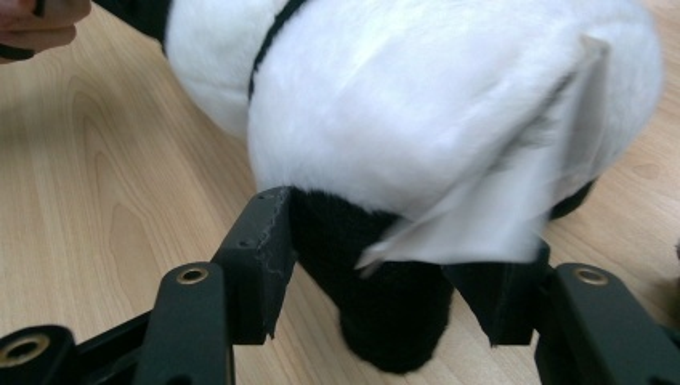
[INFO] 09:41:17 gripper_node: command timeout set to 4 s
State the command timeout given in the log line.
The command timeout is 4 s.

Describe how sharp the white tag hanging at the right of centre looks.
It looks blurred, as if it was moving when the photo was taken.

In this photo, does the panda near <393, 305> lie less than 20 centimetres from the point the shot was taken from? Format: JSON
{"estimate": true}

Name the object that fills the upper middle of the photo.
a black and white plush toy

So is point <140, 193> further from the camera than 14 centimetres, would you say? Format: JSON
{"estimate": true}

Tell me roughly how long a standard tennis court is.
A standard tennis court is about 23.8 metres (78 feet) long.

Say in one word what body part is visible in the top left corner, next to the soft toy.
Hand

